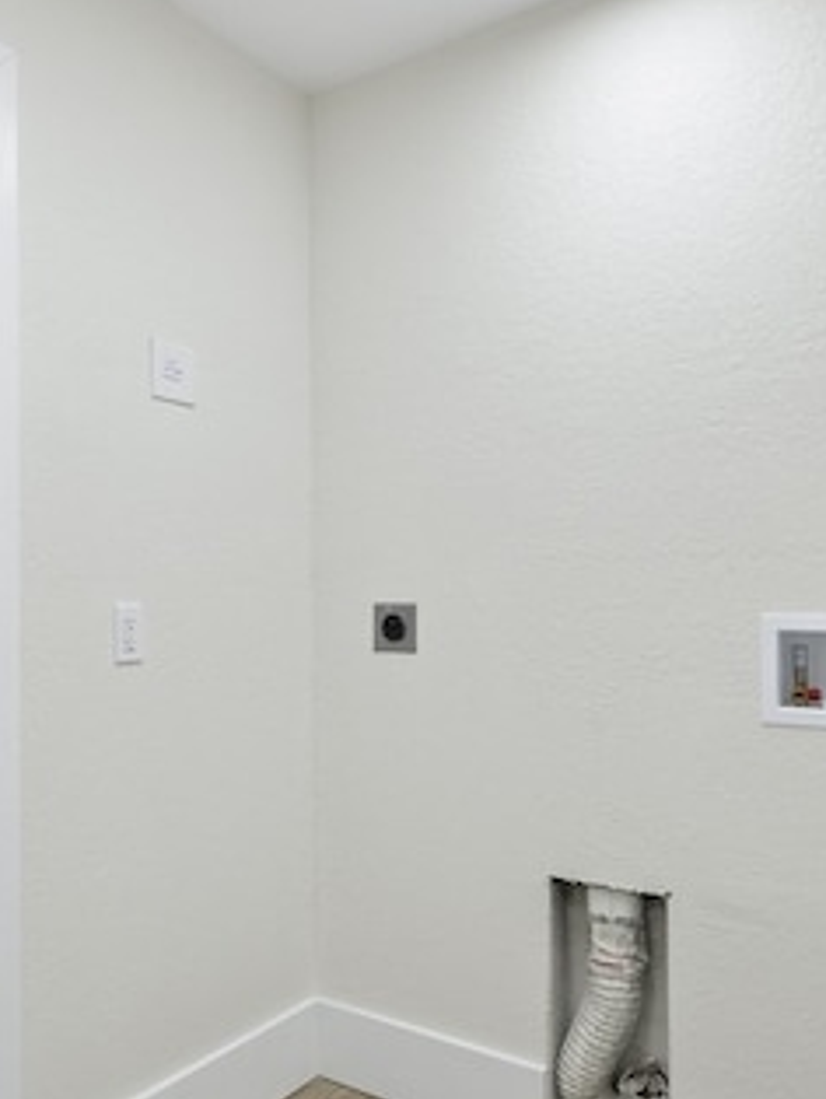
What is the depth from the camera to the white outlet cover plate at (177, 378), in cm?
196.3
